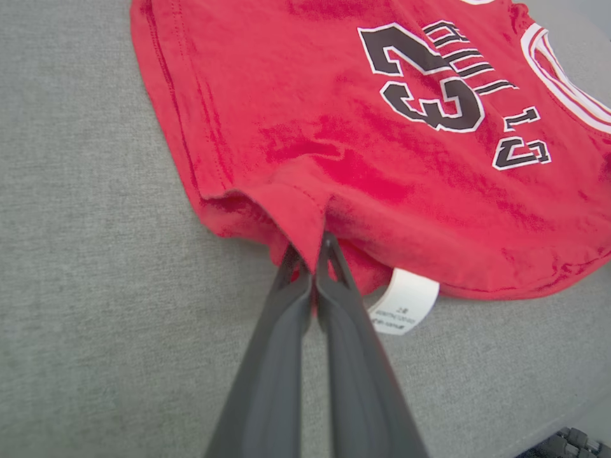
i need the depth for the spot at (133, 147)
A rough figure will do.
164 mm
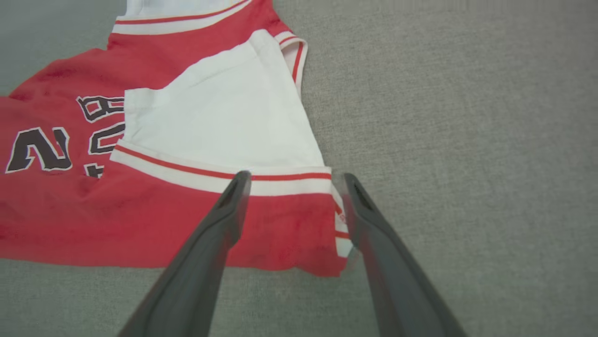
i need the depth for the spot at (103, 208)
A rough figure will do.
159 mm
